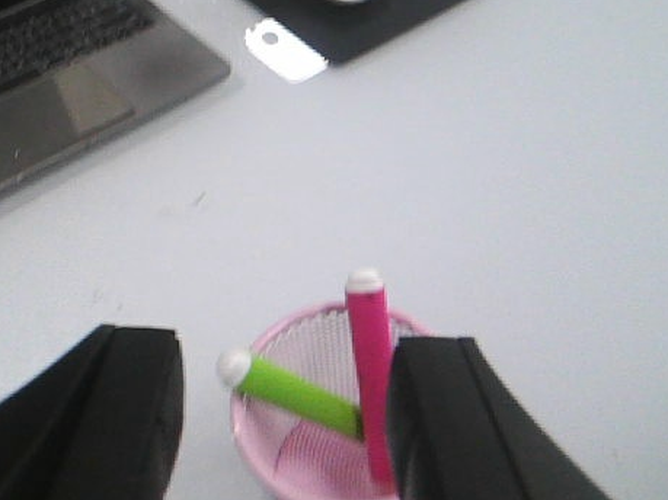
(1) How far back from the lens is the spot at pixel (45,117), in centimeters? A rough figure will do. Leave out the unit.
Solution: 50
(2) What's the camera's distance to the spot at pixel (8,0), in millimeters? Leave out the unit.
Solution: 589
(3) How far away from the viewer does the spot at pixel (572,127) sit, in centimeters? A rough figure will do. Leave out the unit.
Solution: 49
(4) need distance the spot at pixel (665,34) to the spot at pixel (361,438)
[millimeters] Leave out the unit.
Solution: 407
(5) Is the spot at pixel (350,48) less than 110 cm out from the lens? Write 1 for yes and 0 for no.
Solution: 1
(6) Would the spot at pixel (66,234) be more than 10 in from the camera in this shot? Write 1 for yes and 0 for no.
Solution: 1
